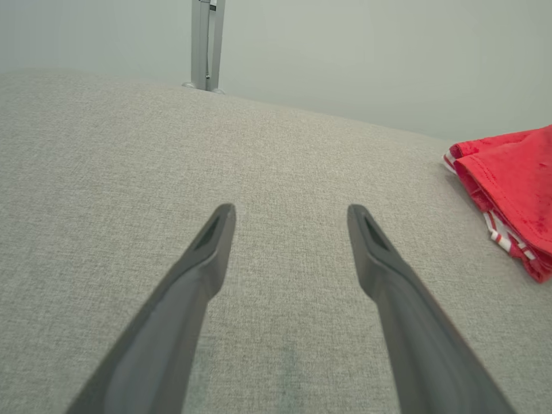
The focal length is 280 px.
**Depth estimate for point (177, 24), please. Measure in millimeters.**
about 537 millimeters

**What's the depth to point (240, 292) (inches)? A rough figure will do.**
about 7 inches

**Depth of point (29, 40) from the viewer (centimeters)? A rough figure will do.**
about 54 centimeters

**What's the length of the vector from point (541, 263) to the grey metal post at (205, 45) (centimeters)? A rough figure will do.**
about 65 centimeters

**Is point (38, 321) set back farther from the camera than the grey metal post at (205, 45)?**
no

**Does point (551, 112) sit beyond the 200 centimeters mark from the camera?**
no

